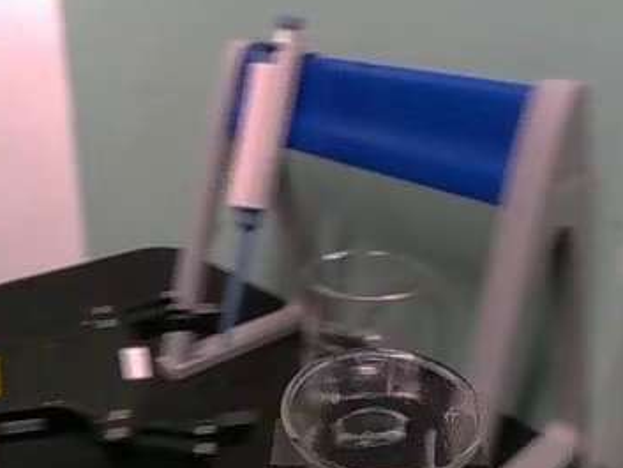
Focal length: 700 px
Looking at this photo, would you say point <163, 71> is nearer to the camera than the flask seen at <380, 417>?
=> no
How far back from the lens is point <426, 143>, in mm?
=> around 417 mm
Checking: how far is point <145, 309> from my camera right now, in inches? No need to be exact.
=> around 16 in
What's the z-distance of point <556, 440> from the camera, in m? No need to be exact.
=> around 0.48 m
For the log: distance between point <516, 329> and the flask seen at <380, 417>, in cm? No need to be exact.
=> around 23 cm
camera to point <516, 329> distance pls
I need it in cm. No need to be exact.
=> around 37 cm
